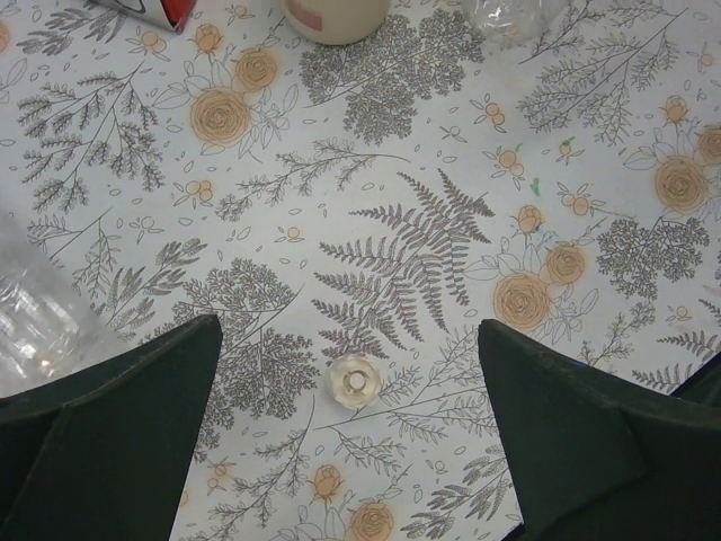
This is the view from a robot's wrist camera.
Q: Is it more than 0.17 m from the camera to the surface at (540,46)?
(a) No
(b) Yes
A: b
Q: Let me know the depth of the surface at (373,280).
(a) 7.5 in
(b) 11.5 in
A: b
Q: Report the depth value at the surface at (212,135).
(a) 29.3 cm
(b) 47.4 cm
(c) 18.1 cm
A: a
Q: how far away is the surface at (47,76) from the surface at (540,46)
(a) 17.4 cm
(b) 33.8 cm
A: b
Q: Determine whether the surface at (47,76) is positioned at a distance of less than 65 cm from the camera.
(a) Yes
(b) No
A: a
